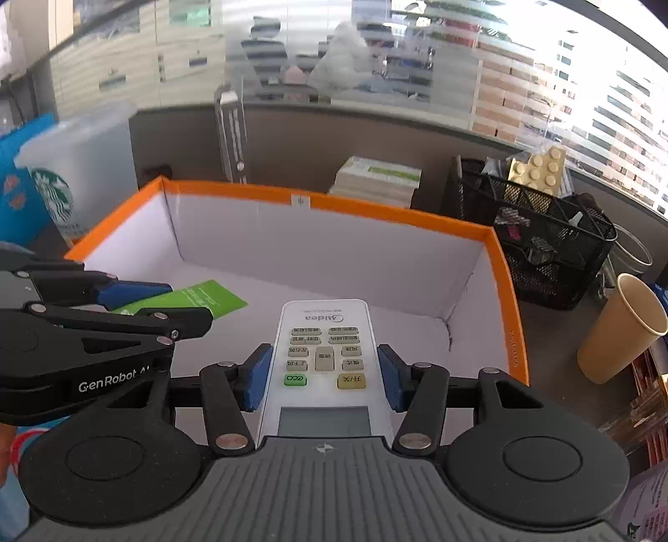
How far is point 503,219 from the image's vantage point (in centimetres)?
26.2

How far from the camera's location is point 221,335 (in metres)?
0.252

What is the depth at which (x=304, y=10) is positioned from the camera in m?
0.272

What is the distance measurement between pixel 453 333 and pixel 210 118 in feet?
1.409

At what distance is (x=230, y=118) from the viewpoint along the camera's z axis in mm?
326

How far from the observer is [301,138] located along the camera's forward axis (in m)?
0.385

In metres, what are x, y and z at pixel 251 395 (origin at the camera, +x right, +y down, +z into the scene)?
(-0.022, 0.037, 0.091)

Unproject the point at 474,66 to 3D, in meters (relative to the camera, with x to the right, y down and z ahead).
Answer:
(0.170, -0.235, 0.258)

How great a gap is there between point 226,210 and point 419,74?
262mm

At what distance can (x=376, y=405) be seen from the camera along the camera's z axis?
0.112m

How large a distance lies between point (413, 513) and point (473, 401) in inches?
2.10

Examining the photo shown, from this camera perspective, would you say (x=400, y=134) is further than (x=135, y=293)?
Yes

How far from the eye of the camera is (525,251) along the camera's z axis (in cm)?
27.4

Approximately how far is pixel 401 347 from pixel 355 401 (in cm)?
14.5

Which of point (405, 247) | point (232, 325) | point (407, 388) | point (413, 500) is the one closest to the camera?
point (413, 500)

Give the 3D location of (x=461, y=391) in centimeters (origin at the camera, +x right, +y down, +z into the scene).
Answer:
(4.2, 3.4, 8.2)

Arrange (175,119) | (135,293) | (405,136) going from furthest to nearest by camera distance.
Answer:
(175,119) → (405,136) → (135,293)

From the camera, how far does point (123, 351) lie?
3.55 inches

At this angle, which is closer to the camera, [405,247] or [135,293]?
[135,293]

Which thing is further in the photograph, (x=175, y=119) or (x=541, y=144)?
(x=175, y=119)

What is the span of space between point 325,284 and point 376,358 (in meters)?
0.156

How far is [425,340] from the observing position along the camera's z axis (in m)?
0.254

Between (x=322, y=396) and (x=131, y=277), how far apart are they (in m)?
0.225
